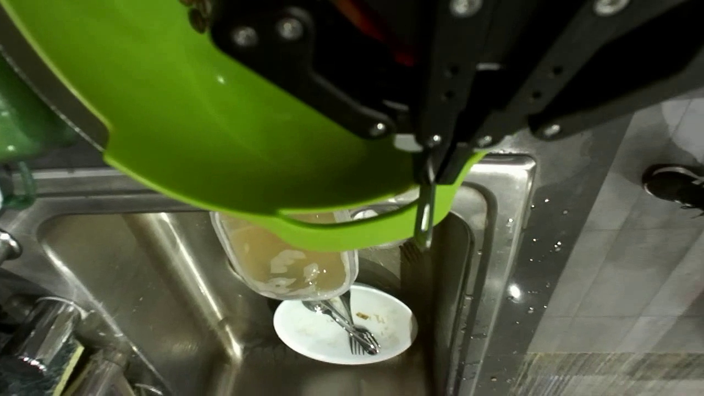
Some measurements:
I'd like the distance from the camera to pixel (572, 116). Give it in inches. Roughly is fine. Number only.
4
